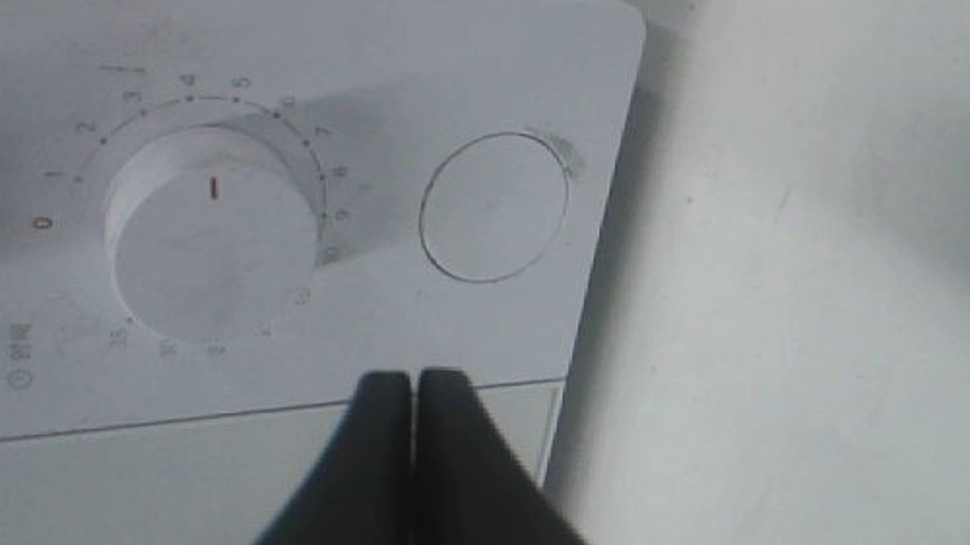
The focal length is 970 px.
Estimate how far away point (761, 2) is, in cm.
19.9
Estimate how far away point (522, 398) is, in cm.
23.6
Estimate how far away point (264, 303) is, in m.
0.18
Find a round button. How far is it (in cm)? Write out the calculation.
Pixel: (495, 206)
Opposite edges: (445, 273), (543, 142)
Span in pixels = √((543 − 445)² + (273 − 142)²) = 164 px
Real span ≈ 3.5 cm
Distance = focal length × real span / span in pixels = 970 × 3.5 / 164 = 20.7 cm
